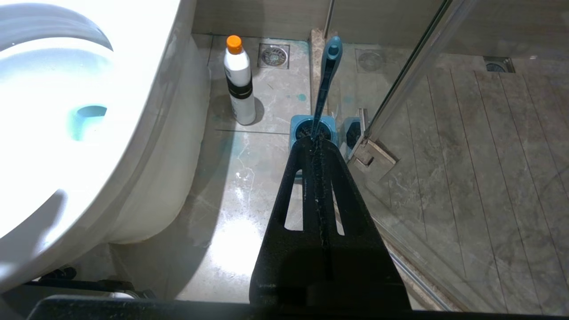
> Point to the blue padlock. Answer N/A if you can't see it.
N/A
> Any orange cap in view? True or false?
true
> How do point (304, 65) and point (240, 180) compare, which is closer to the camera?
point (240, 180)
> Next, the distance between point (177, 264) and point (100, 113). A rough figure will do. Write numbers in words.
three hundred seventy millimetres
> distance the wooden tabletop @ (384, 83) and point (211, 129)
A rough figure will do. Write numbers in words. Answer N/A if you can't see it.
N/A
